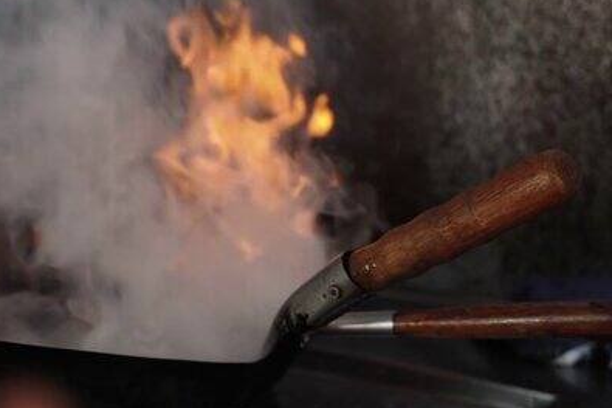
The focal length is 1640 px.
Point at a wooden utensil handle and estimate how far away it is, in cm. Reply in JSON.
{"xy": [465, 221], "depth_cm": 89.8}
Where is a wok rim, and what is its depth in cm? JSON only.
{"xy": [6, 342], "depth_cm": 92.4}
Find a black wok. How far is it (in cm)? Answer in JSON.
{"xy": [165, 380], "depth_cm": 94.8}
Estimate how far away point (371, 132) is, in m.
1.281
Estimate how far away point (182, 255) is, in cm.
119.6
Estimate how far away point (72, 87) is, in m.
1.258
